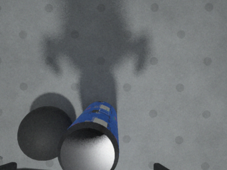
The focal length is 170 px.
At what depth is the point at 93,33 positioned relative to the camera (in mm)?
270

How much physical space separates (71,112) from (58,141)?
6.8cm

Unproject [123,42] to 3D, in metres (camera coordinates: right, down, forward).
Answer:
(0.016, -0.067, 0.270)

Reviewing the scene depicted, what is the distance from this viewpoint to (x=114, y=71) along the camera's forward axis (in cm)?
27.2

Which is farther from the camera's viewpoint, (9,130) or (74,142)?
(9,130)

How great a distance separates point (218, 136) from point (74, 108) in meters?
0.233

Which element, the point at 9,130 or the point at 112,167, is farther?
the point at 9,130

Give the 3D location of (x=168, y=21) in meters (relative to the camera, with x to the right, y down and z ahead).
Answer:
(0.086, -0.099, 0.268)

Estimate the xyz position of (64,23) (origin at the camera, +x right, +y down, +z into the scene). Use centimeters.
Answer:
(-7.8, -9.8, 26.9)

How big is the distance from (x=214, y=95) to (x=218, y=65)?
1.90 inches

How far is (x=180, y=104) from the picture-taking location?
27.4 centimetres

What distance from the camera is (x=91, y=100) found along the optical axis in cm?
27.5

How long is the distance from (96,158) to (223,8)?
0.938ft

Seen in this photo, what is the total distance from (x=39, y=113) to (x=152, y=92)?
0.554 feet

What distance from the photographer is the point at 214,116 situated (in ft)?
0.901

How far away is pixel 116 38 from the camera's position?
270 millimetres

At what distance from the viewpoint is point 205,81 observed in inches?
10.72

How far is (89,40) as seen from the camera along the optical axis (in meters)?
0.270

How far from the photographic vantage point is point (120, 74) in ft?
0.894

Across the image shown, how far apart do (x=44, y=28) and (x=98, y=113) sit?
6.96 inches
